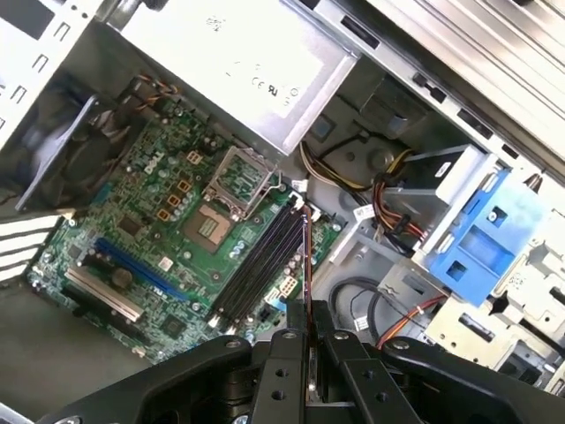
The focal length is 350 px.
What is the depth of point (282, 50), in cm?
21.9
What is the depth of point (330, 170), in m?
0.368
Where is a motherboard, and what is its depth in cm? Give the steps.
Pixel: (183, 256)
Edges: (125, 344), (246, 149)
Size in pixels = sqrt((246 - 125)**2 + (344 - 149)**2) = 229 px
Physical size ~ 24.7 cm
Distance from the camera = focal length * physical size / size in pixels = 350 * 24.7 / 229 = 37.8 cm
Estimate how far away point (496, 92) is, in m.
0.209
